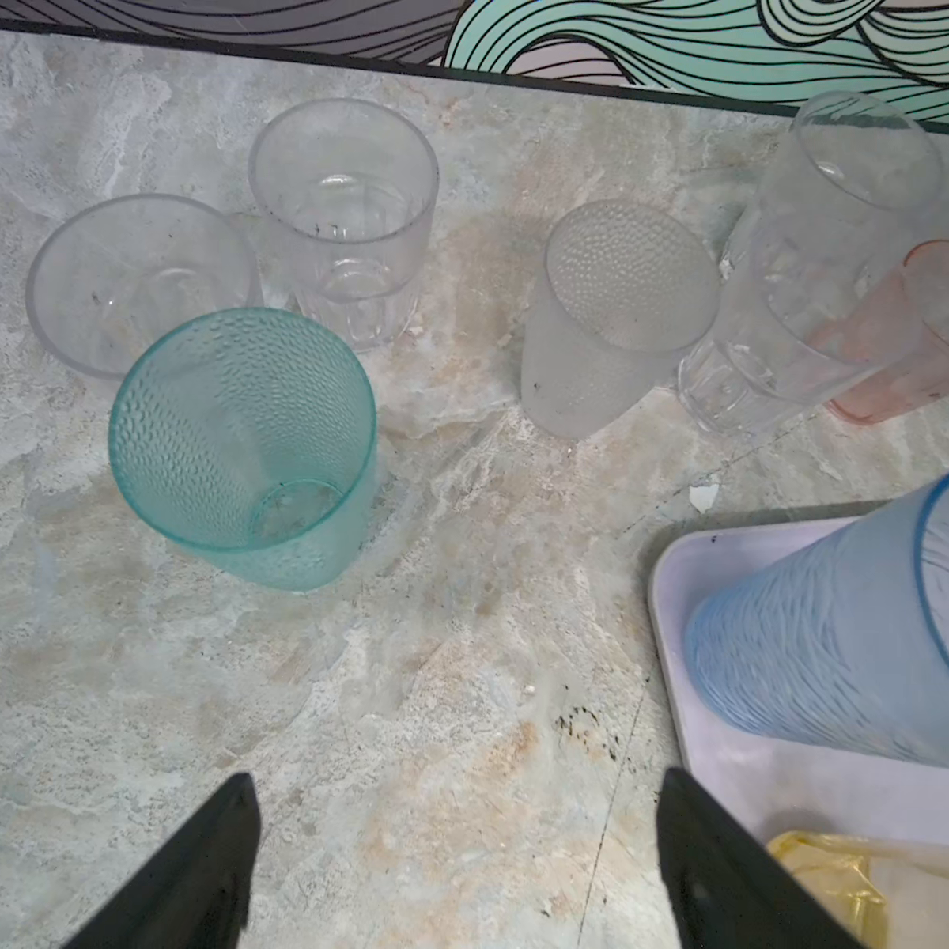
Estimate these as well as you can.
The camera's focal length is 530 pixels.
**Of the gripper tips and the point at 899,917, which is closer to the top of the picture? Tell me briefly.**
The gripper tips are nearer the top of the picture than the point at 899,917.

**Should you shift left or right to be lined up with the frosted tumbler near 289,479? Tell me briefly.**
Left, as far as I can tell.

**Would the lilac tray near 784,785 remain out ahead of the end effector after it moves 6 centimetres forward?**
Yes.

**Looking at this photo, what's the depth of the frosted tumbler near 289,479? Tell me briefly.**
27.6 centimetres or so.

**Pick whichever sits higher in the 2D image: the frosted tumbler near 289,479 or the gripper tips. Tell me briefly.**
The frosted tumbler near 289,479 is higher in the 2D image.

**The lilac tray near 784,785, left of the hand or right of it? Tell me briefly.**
Right, I think.

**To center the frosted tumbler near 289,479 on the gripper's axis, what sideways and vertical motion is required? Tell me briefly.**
It's 8.5 centimetres left and 3.3 centimetres down.

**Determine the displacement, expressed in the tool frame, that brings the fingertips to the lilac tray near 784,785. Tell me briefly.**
Move 15.6 centimetres right, 14.5 centimetres down and 10.4 centimetres forward.

